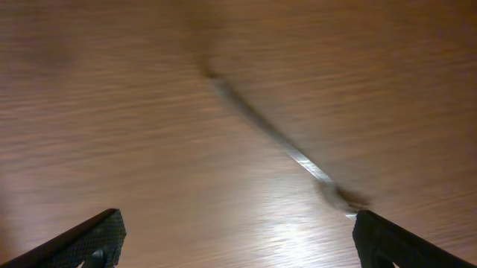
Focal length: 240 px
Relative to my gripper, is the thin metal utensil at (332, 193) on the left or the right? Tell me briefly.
right
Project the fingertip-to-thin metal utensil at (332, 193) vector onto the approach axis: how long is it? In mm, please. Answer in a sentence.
I'd say 90 mm.
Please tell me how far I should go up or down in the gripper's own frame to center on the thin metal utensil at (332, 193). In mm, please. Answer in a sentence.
Move the gripper 57 mm down.
